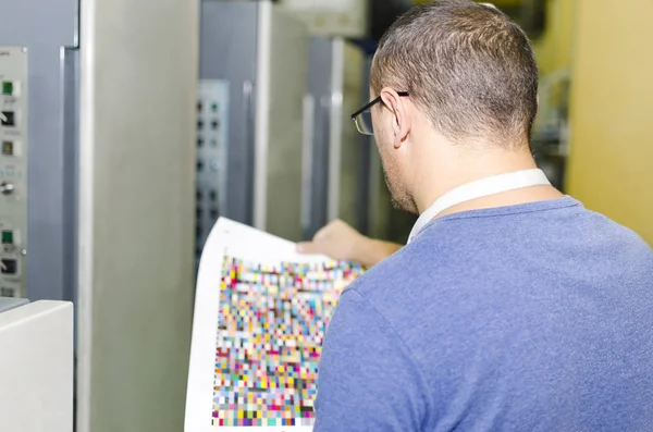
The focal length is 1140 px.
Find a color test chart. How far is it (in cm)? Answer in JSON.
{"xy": [273, 340], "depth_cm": 204.6}
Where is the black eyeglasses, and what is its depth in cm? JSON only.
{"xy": [367, 115], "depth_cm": 205.4}
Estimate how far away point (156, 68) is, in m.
2.142
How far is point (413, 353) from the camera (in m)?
1.571
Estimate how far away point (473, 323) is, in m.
1.585
